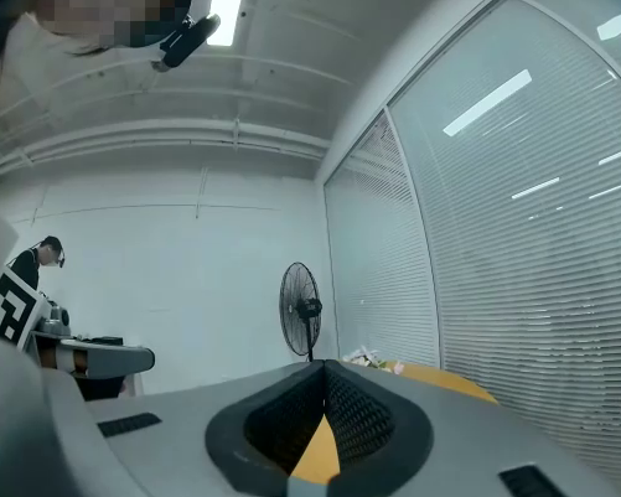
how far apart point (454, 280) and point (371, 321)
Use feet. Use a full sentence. Going straight from point (454, 280) to point (371, 321) covers 2.2 feet.
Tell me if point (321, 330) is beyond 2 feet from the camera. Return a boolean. True
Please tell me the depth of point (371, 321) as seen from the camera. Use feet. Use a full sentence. The z-distance from the camera to point (371, 321) is 4.0 feet.
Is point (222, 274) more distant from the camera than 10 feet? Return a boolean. False
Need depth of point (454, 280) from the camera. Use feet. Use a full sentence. Seen from the camera, point (454, 280) lies at a depth of 2.3 feet.
